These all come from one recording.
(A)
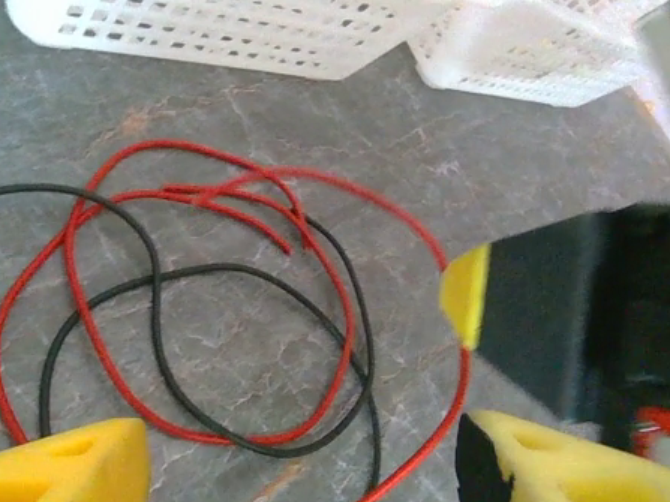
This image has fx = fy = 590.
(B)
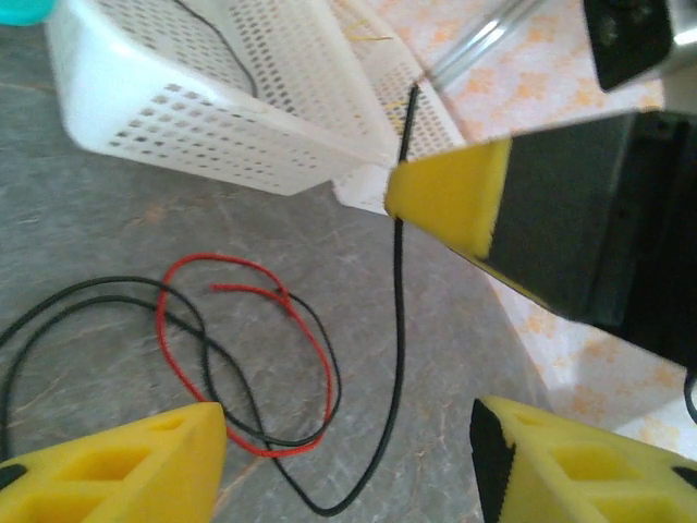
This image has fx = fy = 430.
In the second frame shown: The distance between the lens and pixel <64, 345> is 20.3cm.
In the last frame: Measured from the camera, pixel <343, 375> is 33.8cm away.
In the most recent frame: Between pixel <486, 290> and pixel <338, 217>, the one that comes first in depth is pixel <338, 217>.
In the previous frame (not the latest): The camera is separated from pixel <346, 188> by 32.5cm.
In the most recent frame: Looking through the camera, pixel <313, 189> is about 45.2cm away.
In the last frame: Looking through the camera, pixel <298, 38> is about 43.7cm away.
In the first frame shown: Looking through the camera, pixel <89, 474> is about 7.2cm away.
